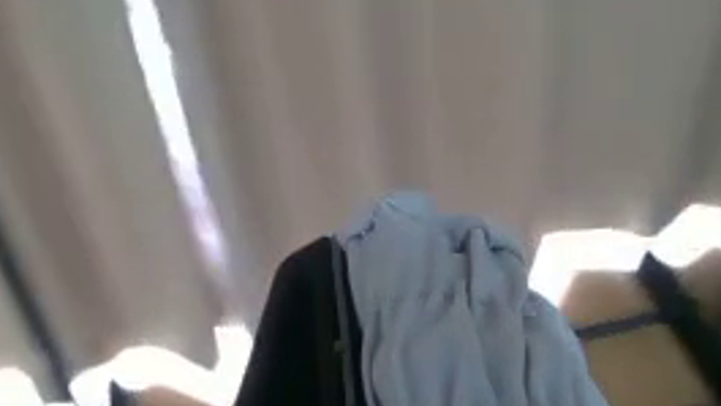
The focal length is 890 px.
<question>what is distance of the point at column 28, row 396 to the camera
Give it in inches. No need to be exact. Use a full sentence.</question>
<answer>Judging by eye, the point at column 28, row 396 is 46 in from the camera.</answer>
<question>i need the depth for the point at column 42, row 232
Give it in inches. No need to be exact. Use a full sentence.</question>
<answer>The depth at the point at column 42, row 232 is 41 in.</answer>
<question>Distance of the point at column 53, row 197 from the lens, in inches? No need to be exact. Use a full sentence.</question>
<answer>In this image, the depth of the point at column 53, row 197 is roughly 40 in.</answer>
